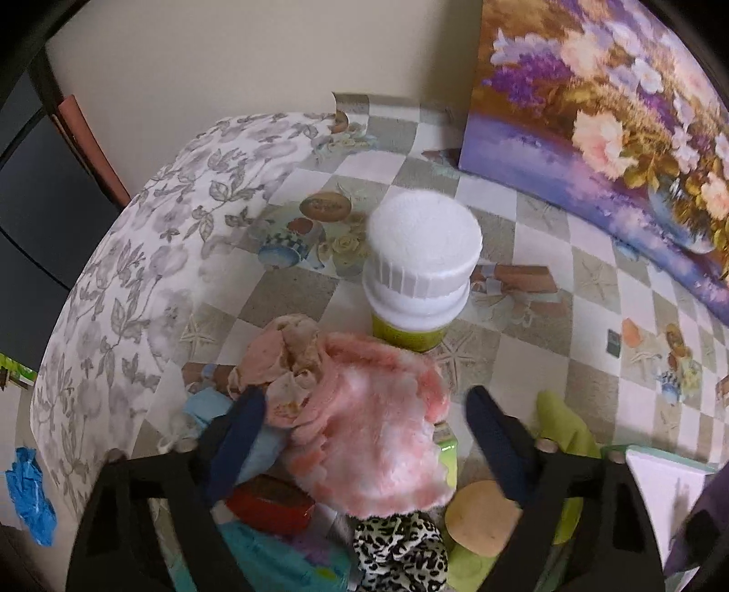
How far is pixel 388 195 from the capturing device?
0.261m

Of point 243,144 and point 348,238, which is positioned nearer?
point 348,238

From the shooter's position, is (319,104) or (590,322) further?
(319,104)

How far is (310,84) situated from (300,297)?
1.236 ft

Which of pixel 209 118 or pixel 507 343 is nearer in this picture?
pixel 507 343

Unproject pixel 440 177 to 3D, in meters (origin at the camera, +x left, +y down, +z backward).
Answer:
(-0.084, -0.147, -0.270)

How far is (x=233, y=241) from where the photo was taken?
0.252 m

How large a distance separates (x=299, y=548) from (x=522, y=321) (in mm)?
217

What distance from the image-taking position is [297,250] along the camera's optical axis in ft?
0.784

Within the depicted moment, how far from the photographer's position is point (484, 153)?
244 mm

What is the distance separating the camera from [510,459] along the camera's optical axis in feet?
0.227

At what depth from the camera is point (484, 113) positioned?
0.694ft

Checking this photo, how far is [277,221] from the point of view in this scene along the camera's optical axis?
25.7 centimetres

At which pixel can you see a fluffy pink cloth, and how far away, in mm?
(374, 437), 122 mm

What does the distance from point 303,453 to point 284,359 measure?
0.172 feet

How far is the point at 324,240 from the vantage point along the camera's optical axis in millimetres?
241

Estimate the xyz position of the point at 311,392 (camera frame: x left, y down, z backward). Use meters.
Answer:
(0.026, 0.040, -0.136)

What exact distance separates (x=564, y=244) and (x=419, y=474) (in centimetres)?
25.5
